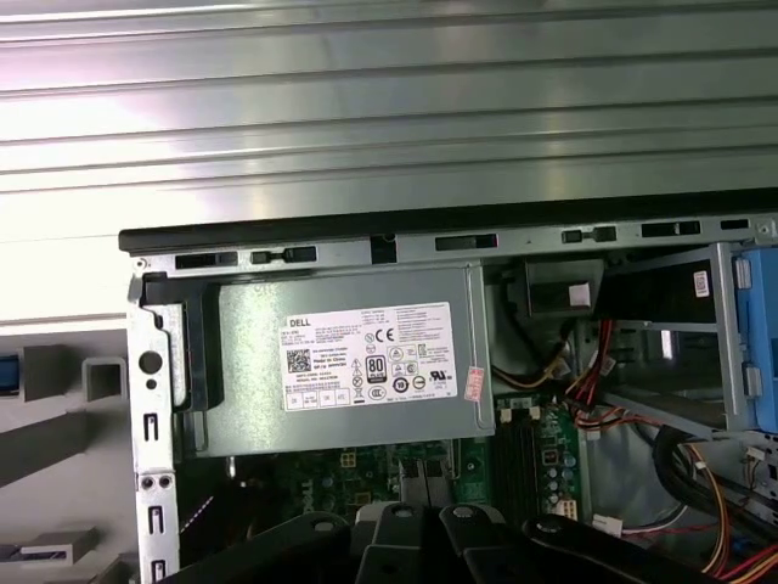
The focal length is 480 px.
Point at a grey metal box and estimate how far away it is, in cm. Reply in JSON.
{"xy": [249, 422], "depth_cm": 21.3}
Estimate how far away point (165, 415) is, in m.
0.20
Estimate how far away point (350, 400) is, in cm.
21.4
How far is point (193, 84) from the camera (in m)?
0.38
